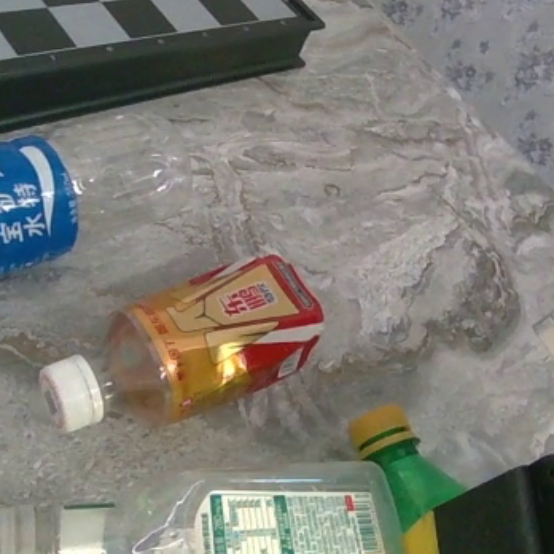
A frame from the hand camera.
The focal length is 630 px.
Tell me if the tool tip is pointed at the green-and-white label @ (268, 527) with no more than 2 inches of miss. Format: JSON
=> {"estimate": false}
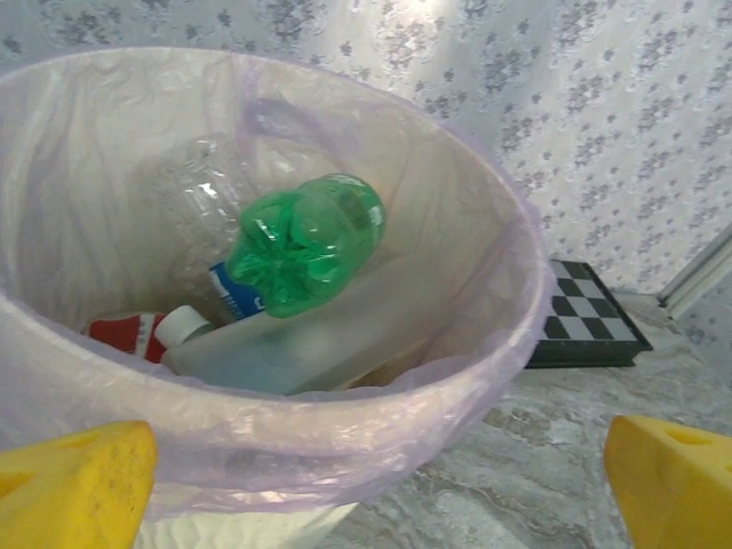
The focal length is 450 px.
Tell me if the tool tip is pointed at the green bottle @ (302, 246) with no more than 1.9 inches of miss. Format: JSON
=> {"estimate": true}
